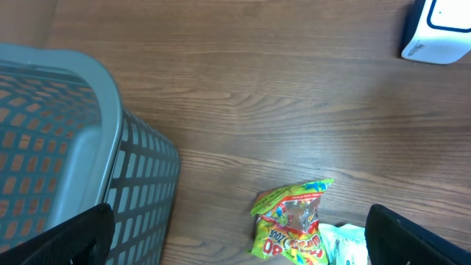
* **TCP lateral offset to the dried mushroom bag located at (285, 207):** right by 0.078 m
* **remaining stroke from fingertips to the dried mushroom bag:** 0.222 m
